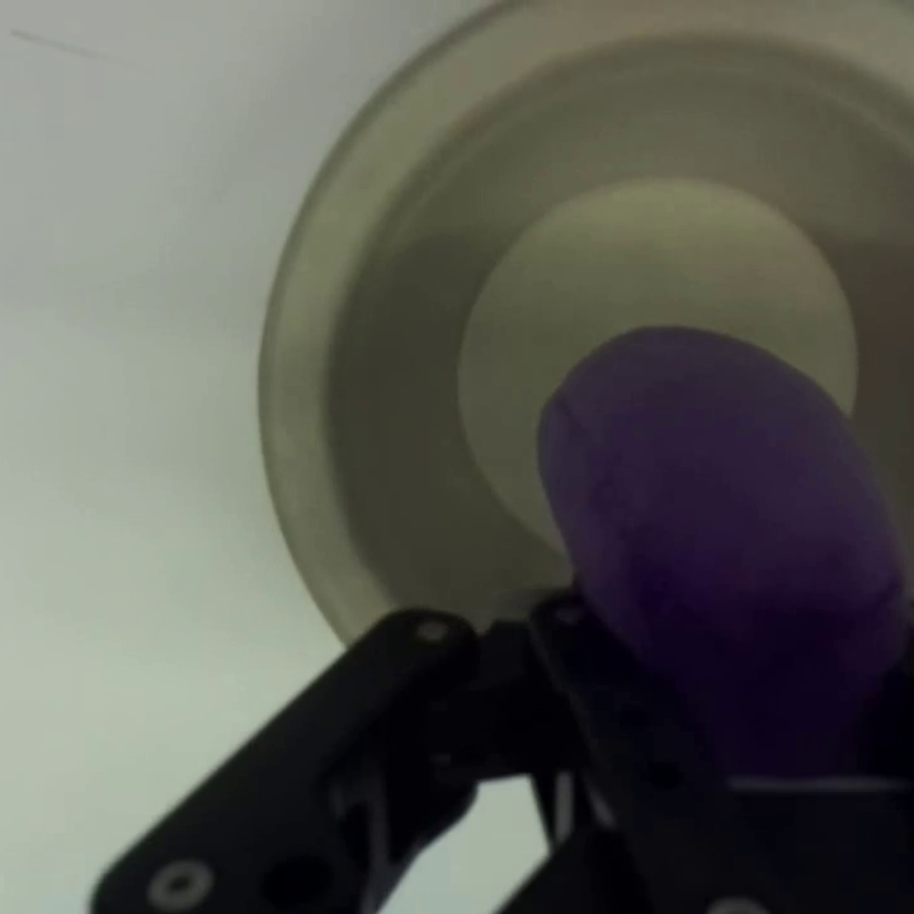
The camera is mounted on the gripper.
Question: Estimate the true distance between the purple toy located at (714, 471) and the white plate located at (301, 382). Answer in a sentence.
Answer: distance from the purple toy located at (714, 471) to the white plate located at (301, 382) is roughly 8.2 cm

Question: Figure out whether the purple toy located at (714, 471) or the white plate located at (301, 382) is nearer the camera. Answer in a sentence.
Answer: Depth-wise, of the white plate located at (301, 382) and the purple toy located at (714, 471), the nearer is the purple toy.

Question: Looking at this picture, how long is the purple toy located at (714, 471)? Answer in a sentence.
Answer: The actual length of the purple toy located at (714, 471) is close to 6.6 cm.

